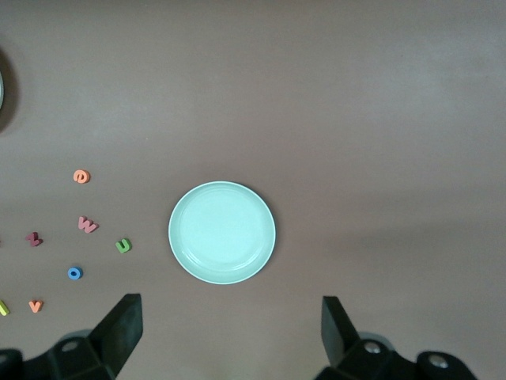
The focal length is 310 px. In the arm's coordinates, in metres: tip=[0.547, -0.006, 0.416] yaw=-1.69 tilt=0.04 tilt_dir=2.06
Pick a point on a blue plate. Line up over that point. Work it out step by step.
Blue plate: pixel (222, 229)
Where the gripper would land: (254, 193)
Error right in the picture ≈ -0.062 m
Error up in the picture ≈ -0.071 m
Picture right, in the arm's axes = (cos(yaw), sin(yaw)) = (cos(-1.69), sin(-1.69)) = (-0.119, -0.993)
Picture up, in the arm's axes = (-sin(yaw), cos(yaw)) = (0.993, -0.119)
Move = error right × picture right + error up × picture up = -0.062 × (-0.119, -0.993) + (-0.071) × (0.993, -0.119) = (-0.063, 0.070) m
Target = tip + move = (0.547, -0.006) + (-0.063, 0.070) = (0.484, 0.064) m
Length of the move = √((-0.063)² + 0.070²) = 0.094 m
Lined up to begin with (within 0.02 m)? 0.094 ≥ 0.02, so no
